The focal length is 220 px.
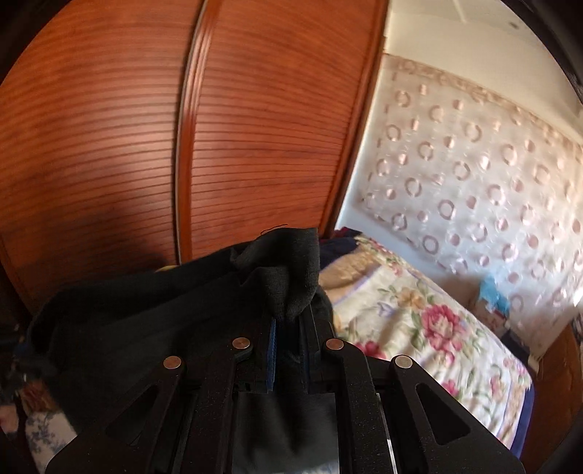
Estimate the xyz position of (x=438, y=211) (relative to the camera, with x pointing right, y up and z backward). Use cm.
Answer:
(118.5, 23.8, -143.9)

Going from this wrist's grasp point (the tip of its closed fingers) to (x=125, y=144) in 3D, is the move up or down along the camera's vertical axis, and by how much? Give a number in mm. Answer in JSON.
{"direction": "up", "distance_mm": 281}

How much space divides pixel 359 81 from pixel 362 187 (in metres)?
1.281

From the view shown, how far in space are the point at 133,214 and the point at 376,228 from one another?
6.156ft

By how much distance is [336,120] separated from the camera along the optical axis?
2.623 ft

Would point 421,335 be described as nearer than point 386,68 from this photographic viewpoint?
Yes

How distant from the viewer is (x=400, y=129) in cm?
149.8

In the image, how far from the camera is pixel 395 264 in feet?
3.430

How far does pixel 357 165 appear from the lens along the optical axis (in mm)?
1923

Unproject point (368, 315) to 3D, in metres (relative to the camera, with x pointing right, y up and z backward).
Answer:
(0.307, -0.273, -0.762)

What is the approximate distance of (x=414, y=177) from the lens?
5.020 feet

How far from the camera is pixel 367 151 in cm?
180.6

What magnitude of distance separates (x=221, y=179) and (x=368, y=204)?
161.2 cm

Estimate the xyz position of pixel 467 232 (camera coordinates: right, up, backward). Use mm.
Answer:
(1364, 69, -1278)

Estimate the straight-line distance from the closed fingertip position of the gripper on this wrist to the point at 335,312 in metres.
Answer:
0.649

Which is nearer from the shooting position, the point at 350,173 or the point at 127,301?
the point at 127,301

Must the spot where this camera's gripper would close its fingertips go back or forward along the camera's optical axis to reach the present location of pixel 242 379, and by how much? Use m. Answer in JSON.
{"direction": "back", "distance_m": 0.068}

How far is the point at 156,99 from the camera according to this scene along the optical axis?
1.334 feet

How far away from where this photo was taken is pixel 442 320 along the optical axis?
2.534 ft

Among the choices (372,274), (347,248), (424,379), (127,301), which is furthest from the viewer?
(347,248)

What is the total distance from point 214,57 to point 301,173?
21.31 inches

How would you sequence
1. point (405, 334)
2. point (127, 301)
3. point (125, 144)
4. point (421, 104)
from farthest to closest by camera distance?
point (421, 104)
point (405, 334)
point (125, 144)
point (127, 301)

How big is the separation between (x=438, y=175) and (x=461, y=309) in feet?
3.399

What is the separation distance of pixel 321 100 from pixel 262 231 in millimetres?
558

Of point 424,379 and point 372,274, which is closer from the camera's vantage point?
point 424,379

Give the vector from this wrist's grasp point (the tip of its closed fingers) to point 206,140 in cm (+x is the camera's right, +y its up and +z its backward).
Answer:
(-21.7, 31.5, -41.4)

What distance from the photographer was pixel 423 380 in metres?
0.051
